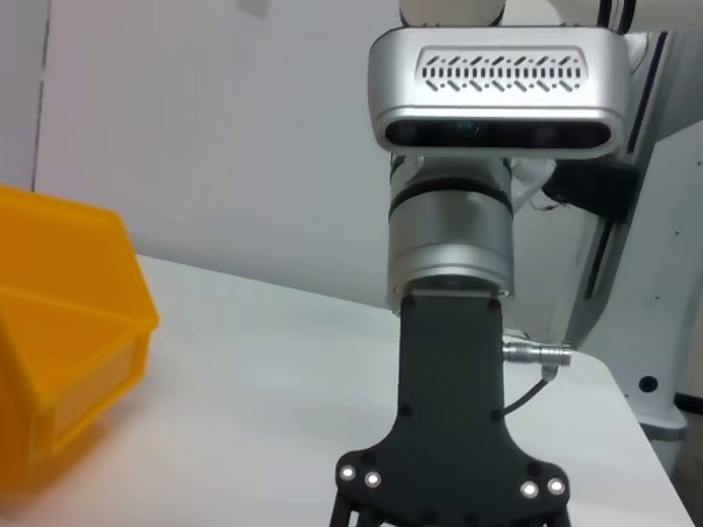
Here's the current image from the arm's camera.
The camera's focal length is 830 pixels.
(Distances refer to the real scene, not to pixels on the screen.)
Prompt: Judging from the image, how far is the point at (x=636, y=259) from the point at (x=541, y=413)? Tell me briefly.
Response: roughly 156.7 centimetres

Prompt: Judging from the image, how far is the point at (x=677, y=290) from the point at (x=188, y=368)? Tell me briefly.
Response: roughly 178.1 centimetres

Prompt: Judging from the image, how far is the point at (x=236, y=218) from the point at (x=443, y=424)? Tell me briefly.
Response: roughly 58.5 centimetres

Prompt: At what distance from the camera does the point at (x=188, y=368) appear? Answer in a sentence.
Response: That's 59.4 centimetres.

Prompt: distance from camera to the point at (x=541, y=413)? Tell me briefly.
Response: Approximately 64.6 centimetres.

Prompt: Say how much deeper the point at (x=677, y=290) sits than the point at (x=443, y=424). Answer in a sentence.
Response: The point at (x=677, y=290) sits 180.6 centimetres further back.

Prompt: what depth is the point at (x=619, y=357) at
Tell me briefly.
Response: Depth: 216.2 centimetres.

